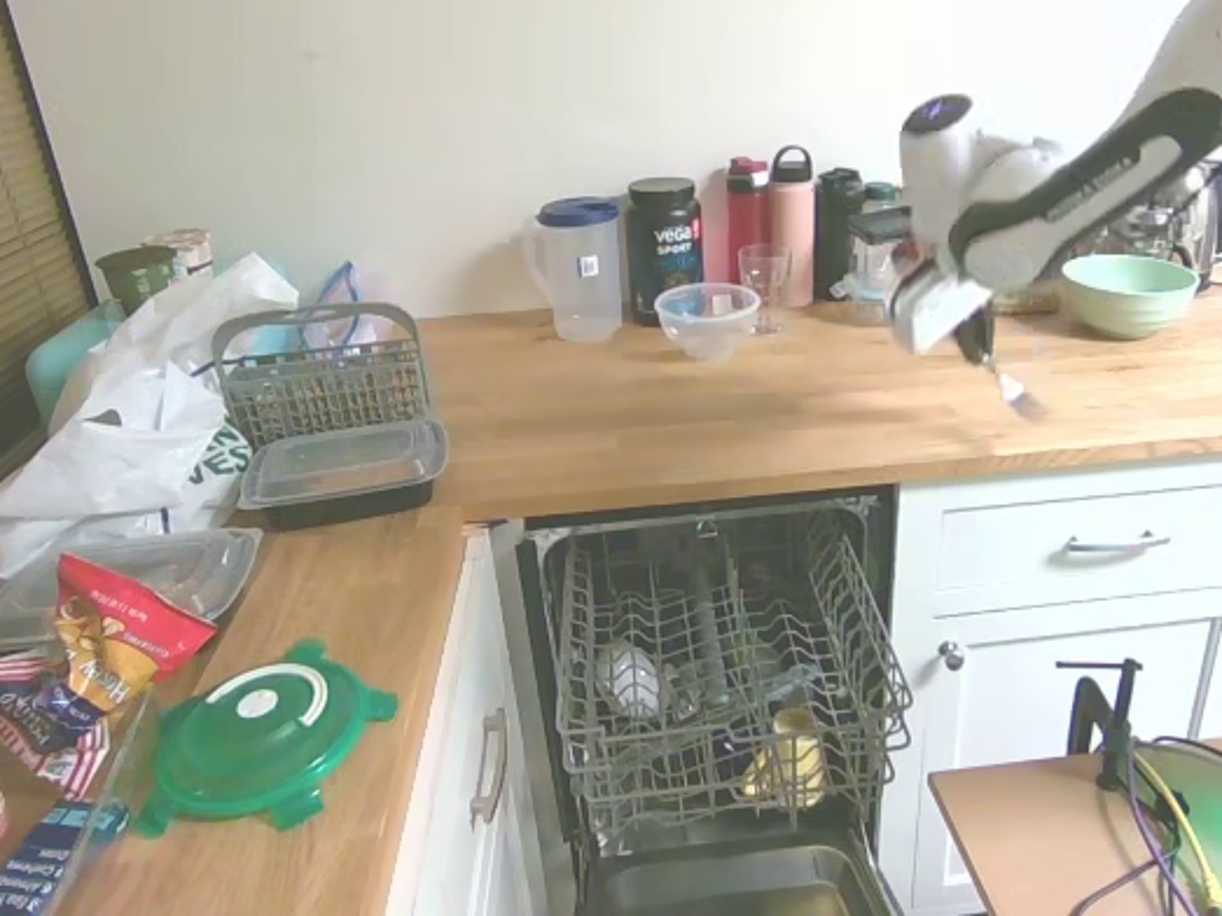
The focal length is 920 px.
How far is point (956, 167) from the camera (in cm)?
89.2
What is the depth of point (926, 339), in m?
1.022
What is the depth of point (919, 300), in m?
0.986
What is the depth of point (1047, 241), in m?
0.796
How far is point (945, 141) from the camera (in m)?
0.877
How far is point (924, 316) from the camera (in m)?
1.001
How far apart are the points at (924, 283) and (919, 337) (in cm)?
6.0
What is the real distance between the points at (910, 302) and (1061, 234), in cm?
22.2
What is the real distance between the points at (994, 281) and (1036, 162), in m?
0.117
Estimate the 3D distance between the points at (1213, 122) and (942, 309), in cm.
36.9
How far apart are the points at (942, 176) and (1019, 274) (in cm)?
13.4
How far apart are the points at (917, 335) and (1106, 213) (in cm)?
28.5
